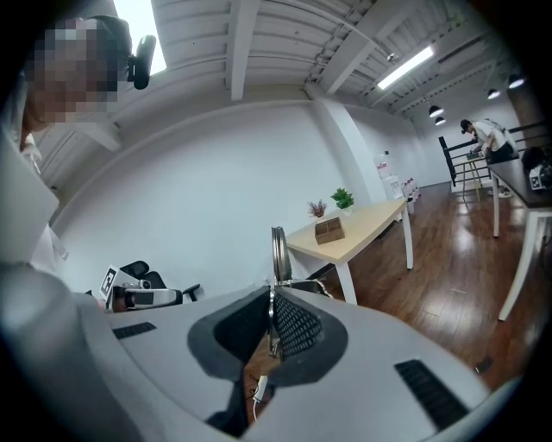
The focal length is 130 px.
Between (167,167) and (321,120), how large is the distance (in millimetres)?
2359

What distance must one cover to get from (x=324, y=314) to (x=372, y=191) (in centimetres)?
228.3

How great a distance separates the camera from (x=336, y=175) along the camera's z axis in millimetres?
1837

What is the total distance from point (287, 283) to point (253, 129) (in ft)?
6.296

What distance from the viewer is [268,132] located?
1561mm

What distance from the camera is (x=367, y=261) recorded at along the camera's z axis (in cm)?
146.9

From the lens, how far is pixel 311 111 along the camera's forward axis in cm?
178.8

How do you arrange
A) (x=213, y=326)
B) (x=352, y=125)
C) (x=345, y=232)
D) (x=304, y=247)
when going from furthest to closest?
1. (x=352, y=125)
2. (x=304, y=247)
3. (x=345, y=232)
4. (x=213, y=326)

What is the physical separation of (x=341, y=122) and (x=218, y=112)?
1.829 meters

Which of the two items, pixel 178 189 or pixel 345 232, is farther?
pixel 178 189

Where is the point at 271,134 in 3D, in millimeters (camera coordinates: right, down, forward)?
(-44, -1191, 1569)

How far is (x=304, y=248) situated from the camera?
0.953m

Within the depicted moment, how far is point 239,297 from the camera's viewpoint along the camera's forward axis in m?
0.085

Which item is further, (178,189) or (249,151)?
(249,151)

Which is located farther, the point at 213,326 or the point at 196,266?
the point at 196,266

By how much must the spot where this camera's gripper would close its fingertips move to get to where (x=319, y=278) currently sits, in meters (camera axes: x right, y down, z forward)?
(0.619, 0.712, 1.532)

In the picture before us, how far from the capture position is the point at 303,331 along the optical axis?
0.223 feet

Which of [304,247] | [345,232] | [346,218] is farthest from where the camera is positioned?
[346,218]

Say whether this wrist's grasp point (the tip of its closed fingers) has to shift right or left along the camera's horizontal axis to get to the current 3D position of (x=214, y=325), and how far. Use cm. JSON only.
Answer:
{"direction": "left", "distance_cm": 2.3}

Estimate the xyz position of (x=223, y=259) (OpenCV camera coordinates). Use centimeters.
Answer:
(-55.7, 41.0, 135.0)

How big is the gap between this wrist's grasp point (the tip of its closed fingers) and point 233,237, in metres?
1.364

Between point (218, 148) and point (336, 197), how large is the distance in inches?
57.43

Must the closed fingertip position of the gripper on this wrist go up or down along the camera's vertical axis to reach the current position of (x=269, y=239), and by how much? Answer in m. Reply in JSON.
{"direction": "down", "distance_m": 0.151}

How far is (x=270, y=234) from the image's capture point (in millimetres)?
1510

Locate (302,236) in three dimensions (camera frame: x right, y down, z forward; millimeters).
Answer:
(270, 145, 1245)

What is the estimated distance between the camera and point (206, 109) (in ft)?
4.031

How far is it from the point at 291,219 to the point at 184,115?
6.273 feet
